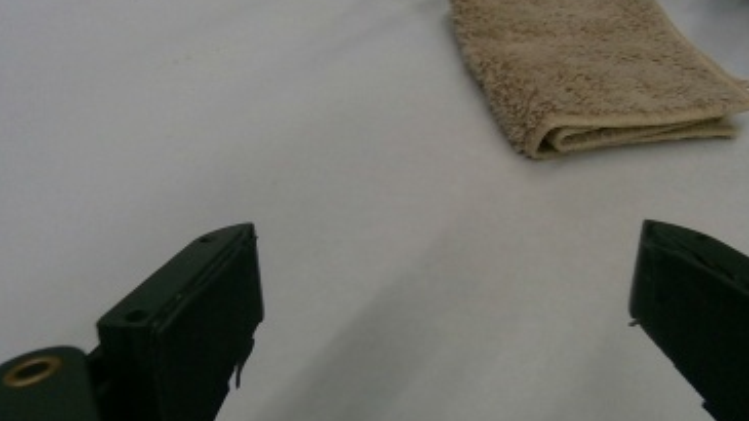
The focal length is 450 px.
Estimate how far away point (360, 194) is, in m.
0.187
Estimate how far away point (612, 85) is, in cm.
21.1
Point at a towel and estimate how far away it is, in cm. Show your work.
Pixel: (592, 58)
Opposite edges: (466, 65), (719, 65)
Size in pixels = 719 − 466 = 253 px
True size ≈ 13.5 cm
Distance = focal length × true size ÷ size in pixels = 450 × 13.5 ÷ 253 = 24.0 cm
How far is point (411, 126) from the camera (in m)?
0.211
